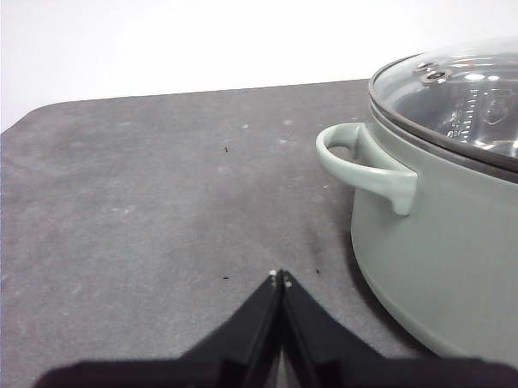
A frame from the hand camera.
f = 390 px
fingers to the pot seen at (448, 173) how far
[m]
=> ~0.097 metres
